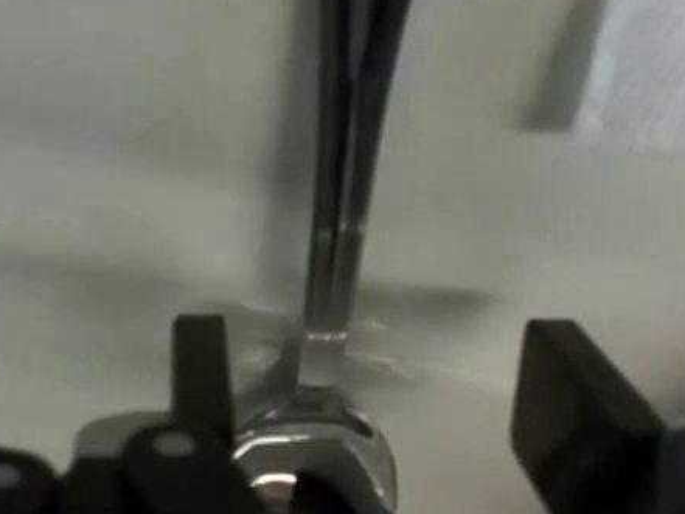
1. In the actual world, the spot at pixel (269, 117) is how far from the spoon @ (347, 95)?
1 cm.
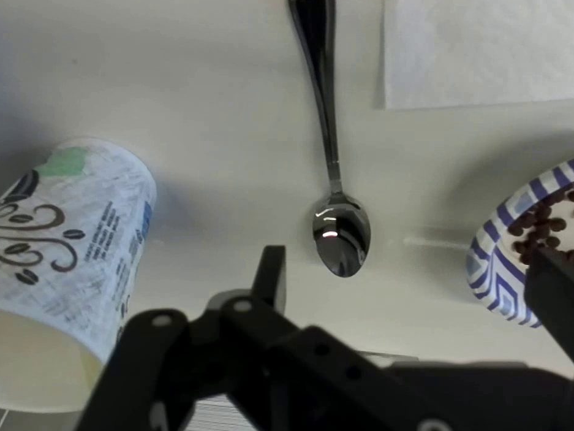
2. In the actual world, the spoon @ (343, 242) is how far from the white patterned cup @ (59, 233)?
14 cm.
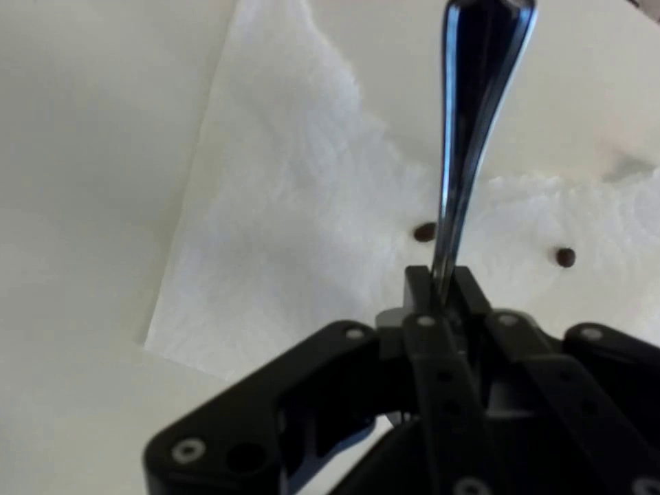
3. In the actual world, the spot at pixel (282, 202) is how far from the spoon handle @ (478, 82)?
11 cm.
